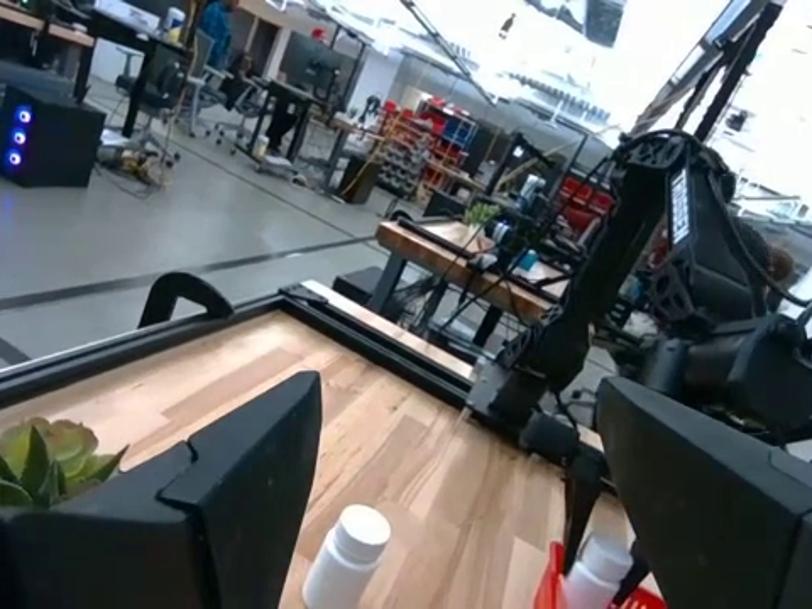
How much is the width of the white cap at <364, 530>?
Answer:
1.3 inches.
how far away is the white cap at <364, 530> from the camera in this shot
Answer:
14.1 inches.
